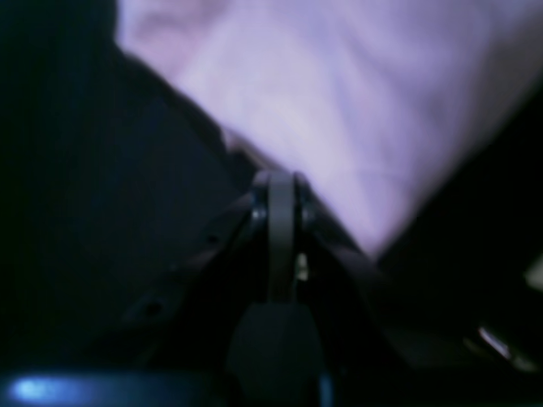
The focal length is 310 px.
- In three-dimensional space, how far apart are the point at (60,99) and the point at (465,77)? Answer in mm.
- In the real scene, the point at (60,99) and the point at (465,77) are separated by 277 millimeters, point to point.
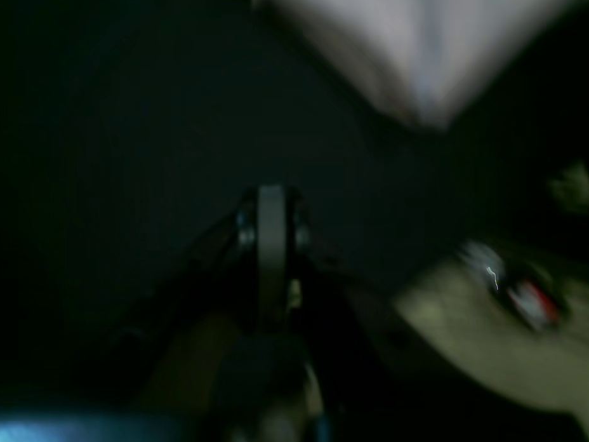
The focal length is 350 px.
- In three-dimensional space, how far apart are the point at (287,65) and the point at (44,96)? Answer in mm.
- In the real scene, the point at (287,65) and the point at (44,96) are separated by 159 millimeters, point to point.
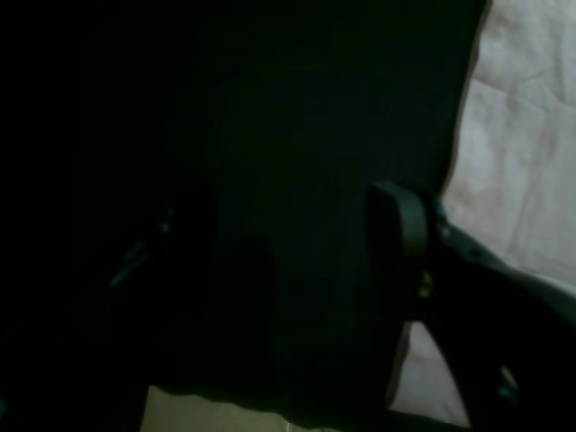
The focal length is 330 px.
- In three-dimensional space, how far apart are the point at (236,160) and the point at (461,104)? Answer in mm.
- In the real scene, the point at (236,160) and the point at (461,104) are separated by 156 millimeters, point to point.
